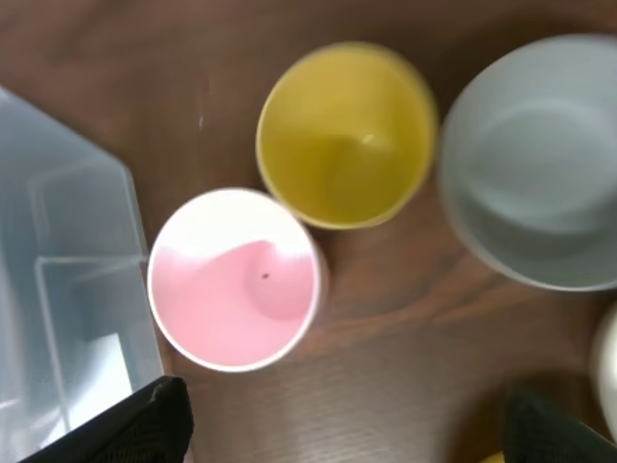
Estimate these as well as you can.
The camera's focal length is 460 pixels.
gap fingertips the yellow bowl seen at (348, 121): 18.4 centimeters.
the container seen at (30, 191) horizontal side vs hand: Left.
vertical end effector jog to the container seen at (30, 191) in wrist frame: Up by 1.3 centimeters.
forward end effector travel left to the container seen at (30, 191): 11.7 centimeters.
